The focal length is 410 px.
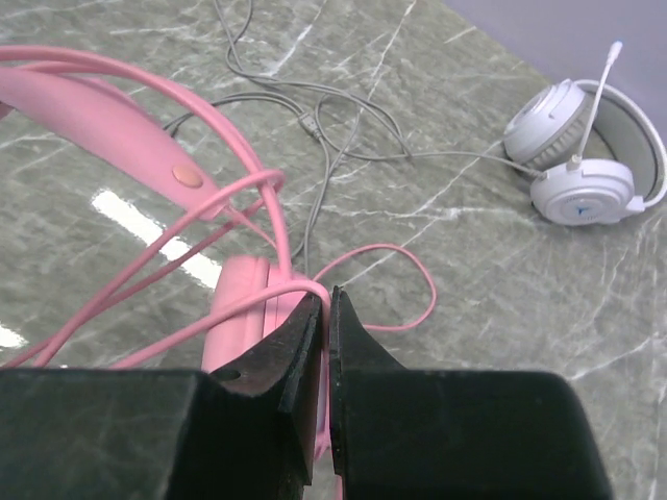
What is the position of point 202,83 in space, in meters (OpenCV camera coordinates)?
(-0.154, -0.182, 0.452)

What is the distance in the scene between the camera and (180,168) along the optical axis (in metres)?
0.164

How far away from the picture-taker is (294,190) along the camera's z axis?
0.437 m

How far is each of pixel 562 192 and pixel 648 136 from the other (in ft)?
0.716

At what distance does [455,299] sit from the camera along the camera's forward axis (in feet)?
1.440

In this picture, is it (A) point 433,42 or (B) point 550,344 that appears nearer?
(B) point 550,344

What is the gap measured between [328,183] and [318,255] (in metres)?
0.083

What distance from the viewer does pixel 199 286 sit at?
1.271 ft

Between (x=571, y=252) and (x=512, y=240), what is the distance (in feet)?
0.262

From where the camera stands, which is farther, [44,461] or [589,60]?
[589,60]

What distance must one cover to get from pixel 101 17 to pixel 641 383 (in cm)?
73.1

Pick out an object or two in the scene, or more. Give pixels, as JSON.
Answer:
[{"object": "pink cable", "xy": [391, 248]}]

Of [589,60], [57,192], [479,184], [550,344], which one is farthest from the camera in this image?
[589,60]

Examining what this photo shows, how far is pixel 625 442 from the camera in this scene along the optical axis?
43.2 centimetres

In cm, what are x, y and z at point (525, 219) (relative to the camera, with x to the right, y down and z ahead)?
(22.1, -3.4, 49.0)

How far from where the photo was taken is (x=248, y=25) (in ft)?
1.603

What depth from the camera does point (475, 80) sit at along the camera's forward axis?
0.539 m

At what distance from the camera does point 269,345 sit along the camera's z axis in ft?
0.304
